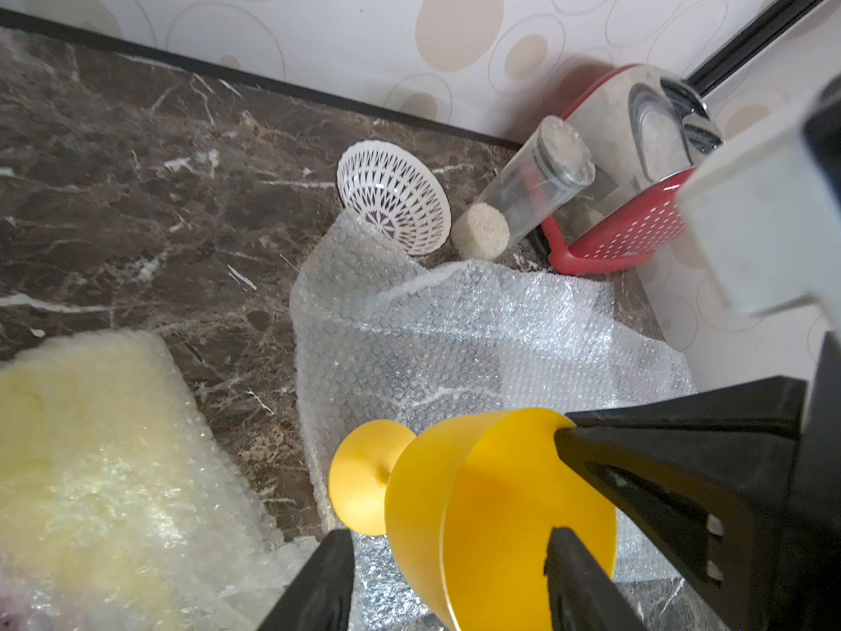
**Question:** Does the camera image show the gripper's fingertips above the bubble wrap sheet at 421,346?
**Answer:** No.

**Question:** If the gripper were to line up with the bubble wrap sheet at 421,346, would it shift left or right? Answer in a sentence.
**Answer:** The answer is left.

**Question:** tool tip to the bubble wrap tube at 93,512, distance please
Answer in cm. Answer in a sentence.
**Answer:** It's 16.0 centimetres.

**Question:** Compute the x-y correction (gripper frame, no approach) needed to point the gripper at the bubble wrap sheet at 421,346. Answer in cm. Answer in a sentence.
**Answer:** Go 2.6 centimetres left and 8.9 centimetres down.

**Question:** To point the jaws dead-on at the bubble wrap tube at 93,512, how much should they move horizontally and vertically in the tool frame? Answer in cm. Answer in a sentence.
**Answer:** Move 14.7 centimetres left and 4.3 centimetres down.

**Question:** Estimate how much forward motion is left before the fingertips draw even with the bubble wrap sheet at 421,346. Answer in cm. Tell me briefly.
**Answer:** 26.5 centimetres ahead.

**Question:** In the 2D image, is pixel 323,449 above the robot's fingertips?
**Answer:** Yes.

